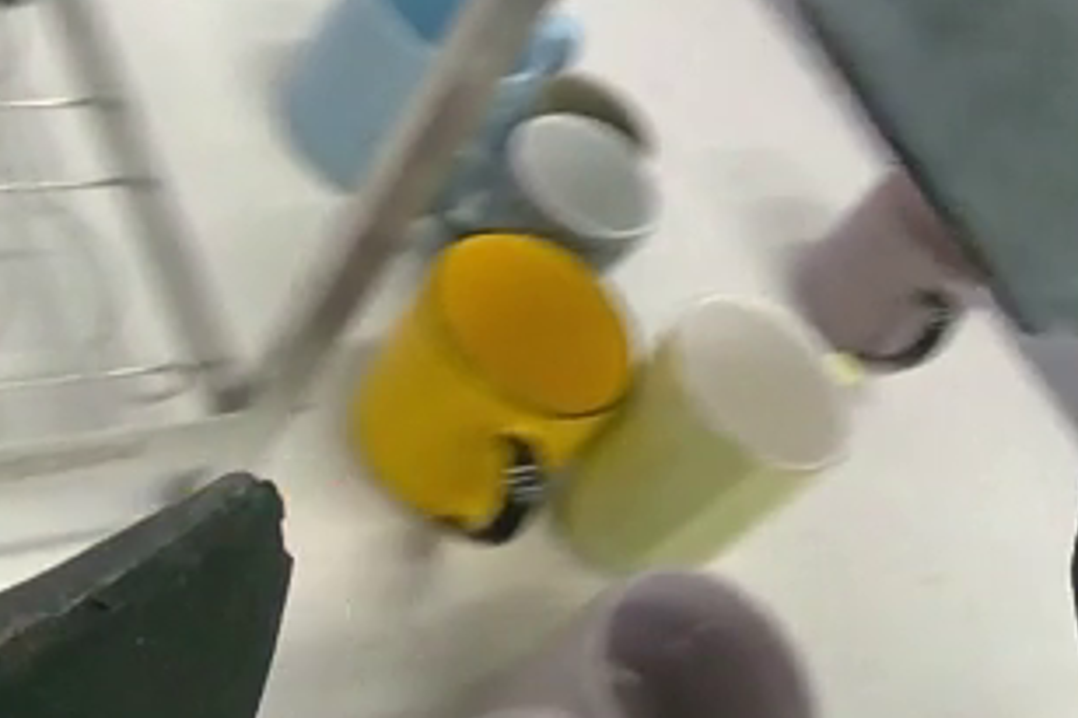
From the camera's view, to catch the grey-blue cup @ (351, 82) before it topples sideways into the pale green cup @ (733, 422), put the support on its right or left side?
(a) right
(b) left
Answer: (a) right
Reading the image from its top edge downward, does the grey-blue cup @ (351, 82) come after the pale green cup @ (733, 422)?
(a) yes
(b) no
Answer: (b) no
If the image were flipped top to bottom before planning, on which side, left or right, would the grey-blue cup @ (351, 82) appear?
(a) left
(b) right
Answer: (a) left
